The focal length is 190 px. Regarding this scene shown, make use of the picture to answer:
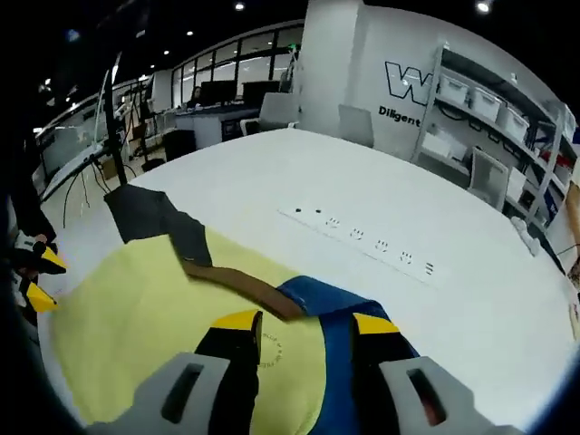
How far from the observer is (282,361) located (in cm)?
13.5

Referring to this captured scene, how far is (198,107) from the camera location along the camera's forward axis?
1892 millimetres

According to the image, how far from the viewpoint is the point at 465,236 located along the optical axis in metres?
0.307

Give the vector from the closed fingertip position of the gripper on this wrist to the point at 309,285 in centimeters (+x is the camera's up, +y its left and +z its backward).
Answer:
(-0.1, 0.3, -5.3)

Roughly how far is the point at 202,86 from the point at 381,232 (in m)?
2.800

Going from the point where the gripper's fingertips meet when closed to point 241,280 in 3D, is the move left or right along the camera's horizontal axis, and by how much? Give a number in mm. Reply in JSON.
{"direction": "left", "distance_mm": 71}

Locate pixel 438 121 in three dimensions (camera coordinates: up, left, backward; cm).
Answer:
(119.9, -156.1, -152.0)

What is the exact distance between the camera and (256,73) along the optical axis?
277.2 centimetres

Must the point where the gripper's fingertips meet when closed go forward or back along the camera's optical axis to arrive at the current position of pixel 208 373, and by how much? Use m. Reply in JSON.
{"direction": "back", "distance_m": 0.078}

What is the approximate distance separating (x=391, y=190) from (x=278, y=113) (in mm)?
1903

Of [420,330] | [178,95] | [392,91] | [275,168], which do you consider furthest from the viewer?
[178,95]

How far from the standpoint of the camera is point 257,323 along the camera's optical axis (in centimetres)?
9.2

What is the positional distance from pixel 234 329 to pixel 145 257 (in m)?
0.212

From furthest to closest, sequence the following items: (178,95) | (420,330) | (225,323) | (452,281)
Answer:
(178,95) > (452,281) > (420,330) > (225,323)

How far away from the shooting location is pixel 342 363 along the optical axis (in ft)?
0.443

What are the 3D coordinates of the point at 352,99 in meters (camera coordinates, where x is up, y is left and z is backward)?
(1.559, -0.621, -1.902)

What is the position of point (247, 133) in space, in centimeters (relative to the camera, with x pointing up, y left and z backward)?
(101.1, 57.5, -184.5)

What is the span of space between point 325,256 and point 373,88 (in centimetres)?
240.6

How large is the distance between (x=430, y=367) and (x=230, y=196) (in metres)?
0.358

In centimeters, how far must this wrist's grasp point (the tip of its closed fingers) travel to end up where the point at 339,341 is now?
6.1

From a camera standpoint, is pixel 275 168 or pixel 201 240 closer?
pixel 201 240

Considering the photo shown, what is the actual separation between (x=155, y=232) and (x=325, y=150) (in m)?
0.552

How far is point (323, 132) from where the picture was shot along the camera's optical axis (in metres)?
2.115

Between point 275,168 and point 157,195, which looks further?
point 275,168

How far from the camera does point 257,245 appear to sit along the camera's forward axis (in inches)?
9.68

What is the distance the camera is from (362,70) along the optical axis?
164.9 centimetres
